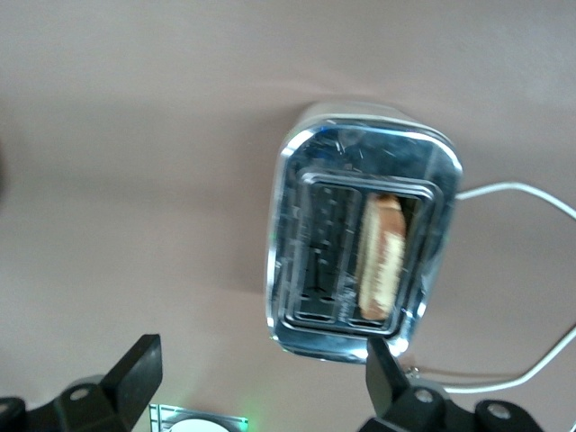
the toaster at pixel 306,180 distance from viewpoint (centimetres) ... 28.8
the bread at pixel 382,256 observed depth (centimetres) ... 27.2
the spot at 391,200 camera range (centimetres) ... 29.0
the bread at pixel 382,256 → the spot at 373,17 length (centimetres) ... 28.8
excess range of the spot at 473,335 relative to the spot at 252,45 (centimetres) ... 13.6
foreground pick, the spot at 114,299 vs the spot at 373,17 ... spot at 373,17
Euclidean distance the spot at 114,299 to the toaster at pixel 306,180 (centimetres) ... 45.7
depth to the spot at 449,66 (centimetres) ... 40.8
